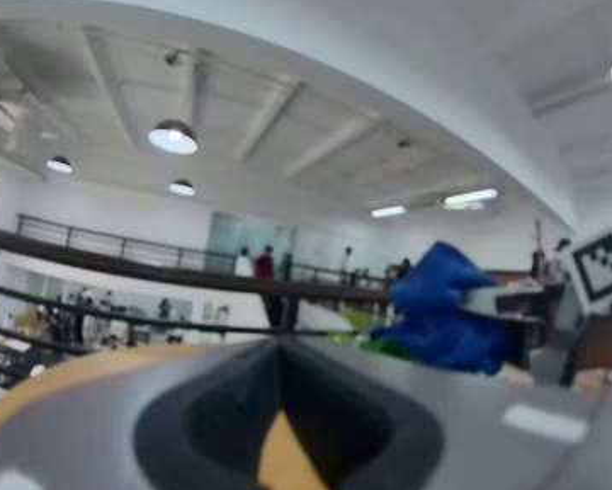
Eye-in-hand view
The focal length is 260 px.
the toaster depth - can't see any toaster
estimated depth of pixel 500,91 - 2.29 metres
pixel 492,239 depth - 4.93 metres
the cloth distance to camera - 0.26 metres
